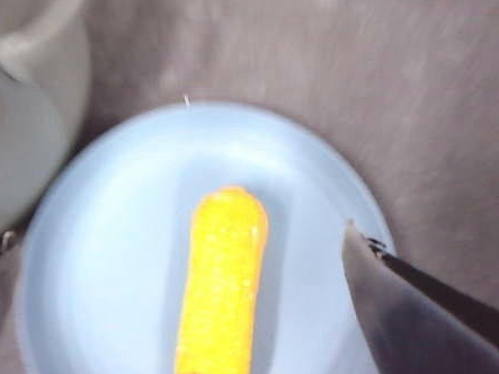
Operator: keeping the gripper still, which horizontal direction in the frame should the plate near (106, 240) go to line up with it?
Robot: right
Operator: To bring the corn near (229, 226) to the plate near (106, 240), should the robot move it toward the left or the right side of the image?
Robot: left
